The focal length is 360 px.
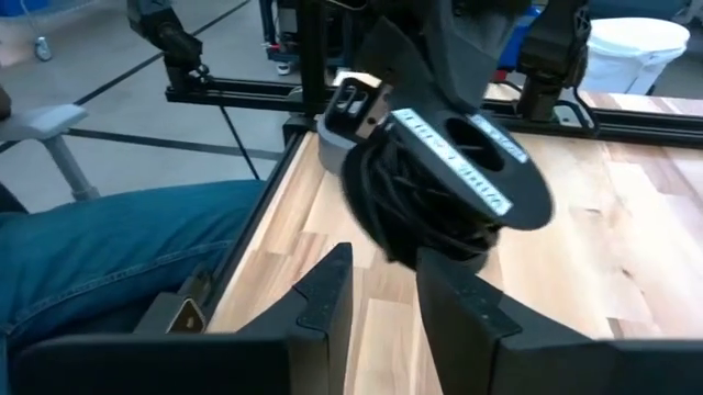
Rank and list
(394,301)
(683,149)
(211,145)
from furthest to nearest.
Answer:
(211,145)
(683,149)
(394,301)

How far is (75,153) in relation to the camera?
1818 mm

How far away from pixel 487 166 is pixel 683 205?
1.607ft

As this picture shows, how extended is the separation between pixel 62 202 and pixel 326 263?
1847 millimetres

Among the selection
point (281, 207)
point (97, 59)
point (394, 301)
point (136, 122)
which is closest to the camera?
point (394, 301)

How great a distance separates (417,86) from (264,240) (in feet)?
1.00

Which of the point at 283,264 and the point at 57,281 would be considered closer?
the point at 283,264

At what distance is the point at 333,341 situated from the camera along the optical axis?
64 mm

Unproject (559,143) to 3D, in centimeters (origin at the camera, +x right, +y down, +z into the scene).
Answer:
(31.8, -8.7, 54.5)

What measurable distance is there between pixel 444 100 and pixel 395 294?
0.25 m

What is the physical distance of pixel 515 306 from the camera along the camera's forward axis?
0.07 meters

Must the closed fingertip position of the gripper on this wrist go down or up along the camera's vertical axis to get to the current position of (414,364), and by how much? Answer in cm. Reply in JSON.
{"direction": "down", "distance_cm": 11.9}

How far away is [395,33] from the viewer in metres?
0.15

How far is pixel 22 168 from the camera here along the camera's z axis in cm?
164.9

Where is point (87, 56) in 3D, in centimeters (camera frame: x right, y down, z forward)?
(-208.5, -112.5, 276.2)

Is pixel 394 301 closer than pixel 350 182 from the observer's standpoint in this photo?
No

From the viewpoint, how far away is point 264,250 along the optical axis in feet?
1.26

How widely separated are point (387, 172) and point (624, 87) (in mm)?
1815

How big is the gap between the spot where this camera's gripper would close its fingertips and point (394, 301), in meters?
0.24

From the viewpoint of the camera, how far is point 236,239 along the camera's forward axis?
1.294ft

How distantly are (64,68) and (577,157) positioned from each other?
3.33 m

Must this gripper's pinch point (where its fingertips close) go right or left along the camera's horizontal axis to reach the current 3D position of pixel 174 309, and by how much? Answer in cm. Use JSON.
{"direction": "left", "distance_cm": 14.8}

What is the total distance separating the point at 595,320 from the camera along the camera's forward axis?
12.79 inches

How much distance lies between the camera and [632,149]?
0.53 meters

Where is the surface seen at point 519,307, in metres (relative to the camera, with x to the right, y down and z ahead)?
(0.032, 0.021, 0.069)

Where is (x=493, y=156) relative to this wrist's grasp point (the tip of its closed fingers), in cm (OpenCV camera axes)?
(3.6, -3.3, 0.9)

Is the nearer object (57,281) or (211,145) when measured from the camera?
(57,281)
